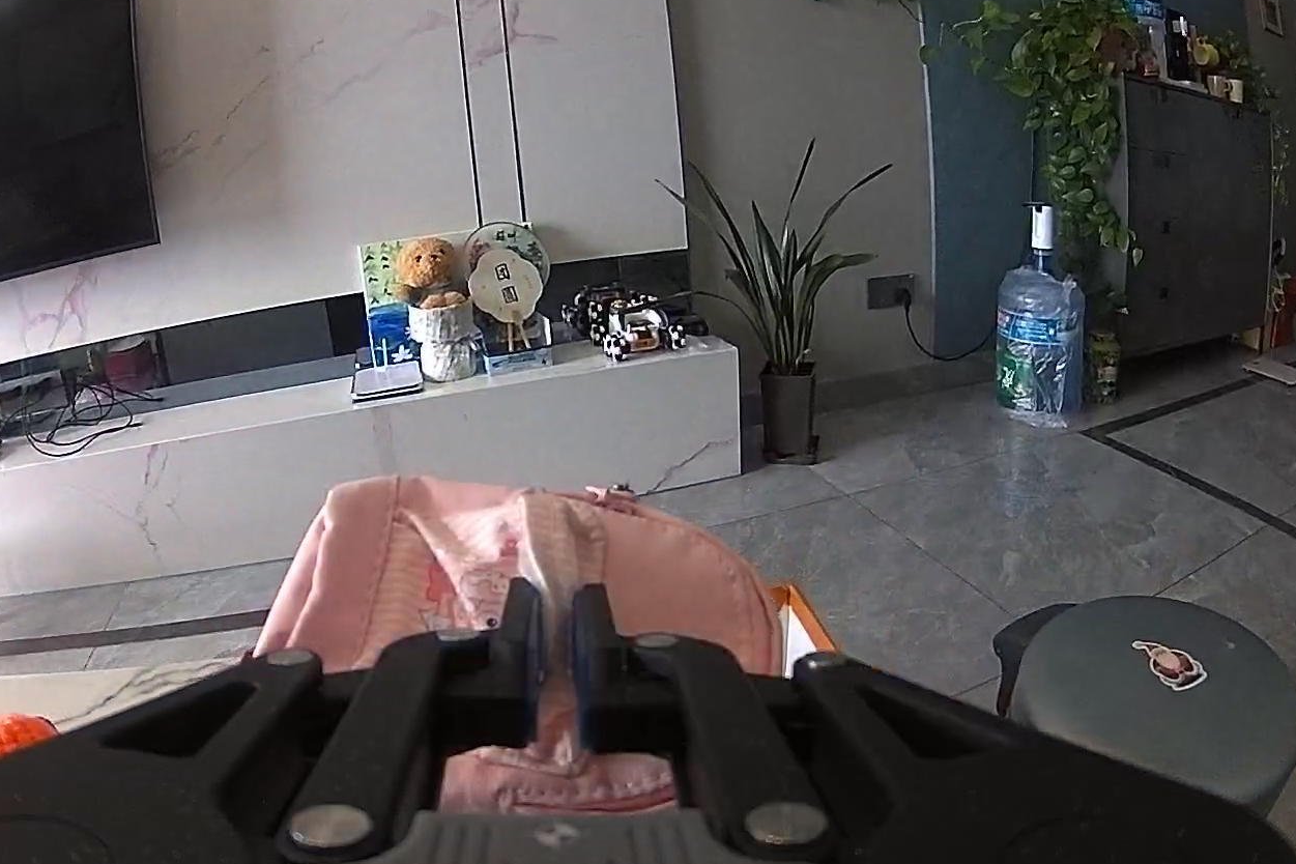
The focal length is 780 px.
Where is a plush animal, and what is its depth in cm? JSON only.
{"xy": [427, 263], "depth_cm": 160.1}
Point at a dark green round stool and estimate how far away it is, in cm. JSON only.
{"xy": [1157, 685], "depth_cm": 38.8}
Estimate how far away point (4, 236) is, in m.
1.346
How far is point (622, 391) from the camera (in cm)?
162.8
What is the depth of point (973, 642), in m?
1.073
